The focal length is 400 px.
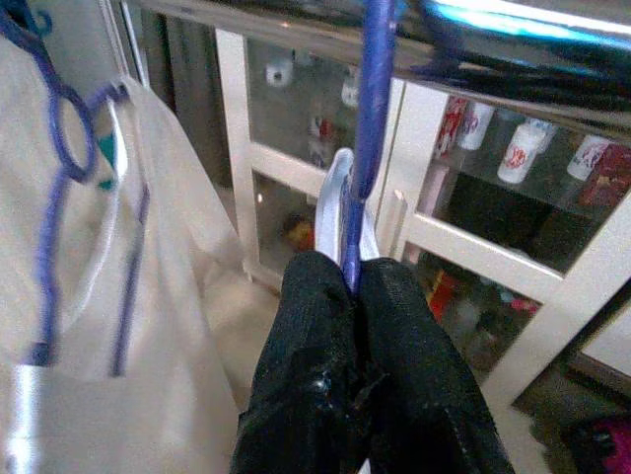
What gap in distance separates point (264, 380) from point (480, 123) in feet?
2.21

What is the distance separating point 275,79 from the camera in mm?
777

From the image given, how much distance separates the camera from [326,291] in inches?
2.93

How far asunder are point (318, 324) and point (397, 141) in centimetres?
59.7

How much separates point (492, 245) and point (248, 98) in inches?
20.30

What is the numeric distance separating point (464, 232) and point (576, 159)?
20.2 centimetres

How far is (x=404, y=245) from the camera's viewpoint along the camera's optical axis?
724 mm

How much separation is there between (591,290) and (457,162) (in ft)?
0.89

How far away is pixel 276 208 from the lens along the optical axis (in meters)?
0.97

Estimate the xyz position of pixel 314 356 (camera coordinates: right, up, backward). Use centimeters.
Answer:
(0.0, -1.9, -6.0)

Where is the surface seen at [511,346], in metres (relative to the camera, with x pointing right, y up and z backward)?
(0.364, -0.210, -0.737)

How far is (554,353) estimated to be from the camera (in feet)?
2.23

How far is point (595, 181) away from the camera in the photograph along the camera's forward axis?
0.57 metres

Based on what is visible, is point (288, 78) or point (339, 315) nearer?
point (339, 315)

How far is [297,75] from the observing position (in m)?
0.80

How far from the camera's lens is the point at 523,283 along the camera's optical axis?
2.105ft

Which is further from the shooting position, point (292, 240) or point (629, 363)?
point (292, 240)

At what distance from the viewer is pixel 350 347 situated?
0.07m

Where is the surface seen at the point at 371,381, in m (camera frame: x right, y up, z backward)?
(0.009, -0.024, -0.064)

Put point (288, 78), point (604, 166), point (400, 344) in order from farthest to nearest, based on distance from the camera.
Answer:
point (288, 78), point (604, 166), point (400, 344)

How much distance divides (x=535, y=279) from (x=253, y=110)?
0.59m

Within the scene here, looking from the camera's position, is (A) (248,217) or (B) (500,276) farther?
(A) (248,217)

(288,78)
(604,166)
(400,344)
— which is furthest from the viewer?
(288,78)
